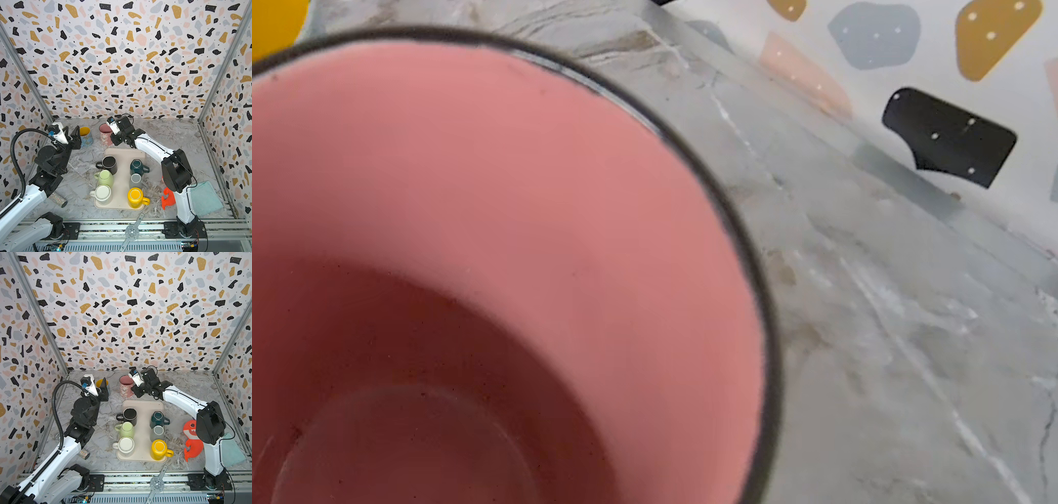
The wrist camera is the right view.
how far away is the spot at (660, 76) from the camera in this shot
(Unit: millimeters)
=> 391 millimeters
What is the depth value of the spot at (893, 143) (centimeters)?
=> 42.0 centimeters
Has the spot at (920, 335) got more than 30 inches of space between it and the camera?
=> No
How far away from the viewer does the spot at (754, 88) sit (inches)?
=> 16.4 inches
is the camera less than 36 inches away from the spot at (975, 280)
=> Yes
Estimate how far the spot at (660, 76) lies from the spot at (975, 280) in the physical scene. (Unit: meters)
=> 0.168 meters
